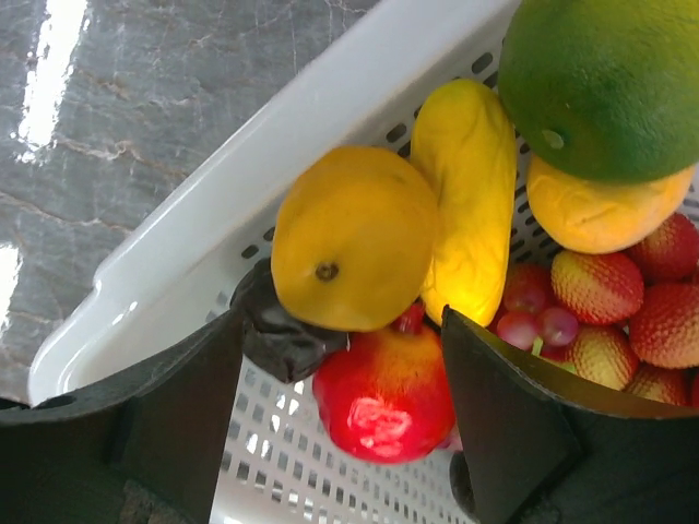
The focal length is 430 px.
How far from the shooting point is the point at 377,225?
0.13m

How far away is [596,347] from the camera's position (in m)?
0.20

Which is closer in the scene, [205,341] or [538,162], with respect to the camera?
[205,341]

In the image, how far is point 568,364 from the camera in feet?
0.65

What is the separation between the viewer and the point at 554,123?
0.436 feet

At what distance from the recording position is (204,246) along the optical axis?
0.11m

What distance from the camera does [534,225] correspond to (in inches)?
9.01

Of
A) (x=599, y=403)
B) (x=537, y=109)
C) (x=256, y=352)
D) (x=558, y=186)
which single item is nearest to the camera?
(x=599, y=403)

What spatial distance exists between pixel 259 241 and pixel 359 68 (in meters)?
0.14

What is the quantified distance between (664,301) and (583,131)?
105 millimetres

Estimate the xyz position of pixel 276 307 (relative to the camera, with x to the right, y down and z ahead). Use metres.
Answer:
(-0.030, 0.019, 0.182)

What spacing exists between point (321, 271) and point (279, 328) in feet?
0.22

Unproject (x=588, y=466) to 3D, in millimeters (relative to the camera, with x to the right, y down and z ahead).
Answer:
(35, 29, 61)

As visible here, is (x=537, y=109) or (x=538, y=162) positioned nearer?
(x=537, y=109)

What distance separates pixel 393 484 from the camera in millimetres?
258

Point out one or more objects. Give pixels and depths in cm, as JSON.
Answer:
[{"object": "orange fruit", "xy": [355, 234], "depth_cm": 12.6}, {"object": "red apple", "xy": [382, 394], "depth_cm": 19.2}]

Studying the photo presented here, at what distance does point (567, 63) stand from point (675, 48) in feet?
0.08

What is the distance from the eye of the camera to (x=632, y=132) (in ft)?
0.39
